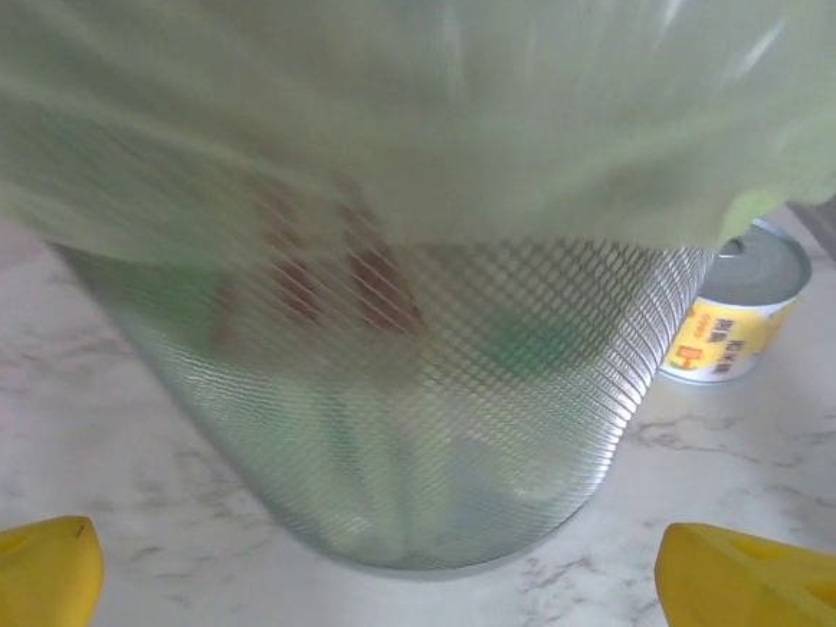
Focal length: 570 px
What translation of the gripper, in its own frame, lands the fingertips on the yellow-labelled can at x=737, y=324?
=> right 17.4 centimetres; down 3.9 centimetres; forward 18.3 centimetres
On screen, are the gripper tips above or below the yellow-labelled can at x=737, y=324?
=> below
